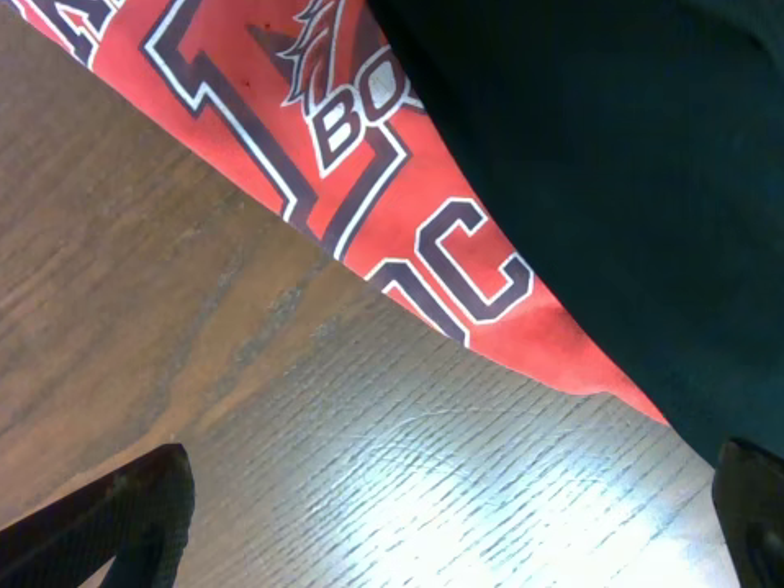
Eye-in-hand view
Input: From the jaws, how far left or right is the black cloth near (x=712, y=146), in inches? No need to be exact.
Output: 4 inches to the right.
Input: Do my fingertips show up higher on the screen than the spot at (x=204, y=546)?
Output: Yes.
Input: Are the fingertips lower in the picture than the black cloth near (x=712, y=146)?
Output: Yes.
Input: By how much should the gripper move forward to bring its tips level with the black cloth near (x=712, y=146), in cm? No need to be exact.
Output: Around 13 centimeters.
